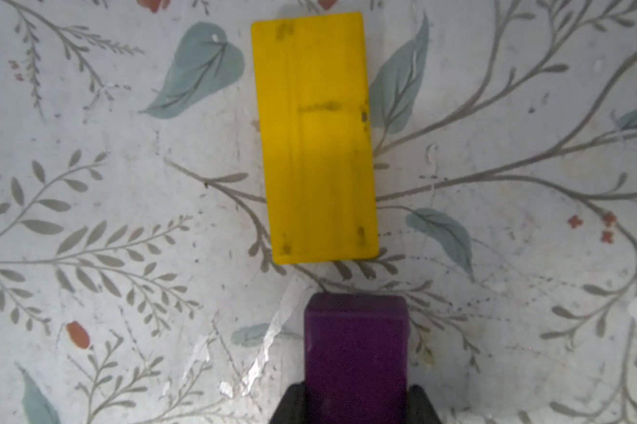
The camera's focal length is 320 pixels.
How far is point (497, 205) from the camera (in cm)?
9.9
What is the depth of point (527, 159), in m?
0.097
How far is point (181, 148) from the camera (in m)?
0.101
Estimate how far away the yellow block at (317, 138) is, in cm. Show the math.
Real size ≈ 2.8 cm
Edge pixels: (262, 143), (370, 134)
Size in pixels = √((370 − 262)² + (143 − 134)²) = 108 px
Depth = focal length × real size / size in pixels = 320 × 2.8 / 108 = 8.3 cm
